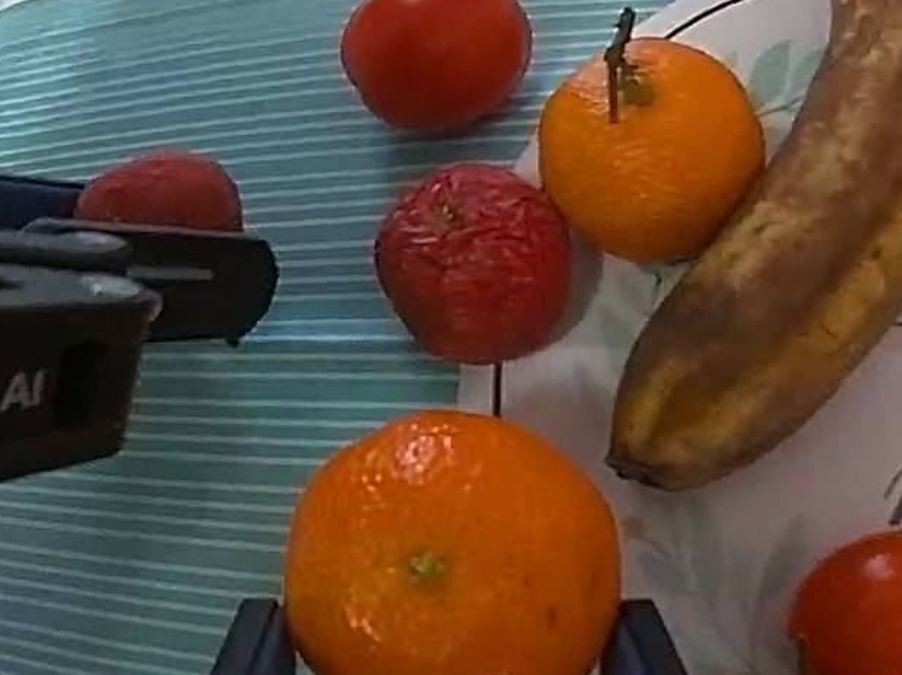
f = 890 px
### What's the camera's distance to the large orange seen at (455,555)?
Its depth is about 0.105 meters.

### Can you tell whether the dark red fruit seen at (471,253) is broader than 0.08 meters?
no

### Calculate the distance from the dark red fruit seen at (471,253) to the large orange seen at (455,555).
~0.056 meters

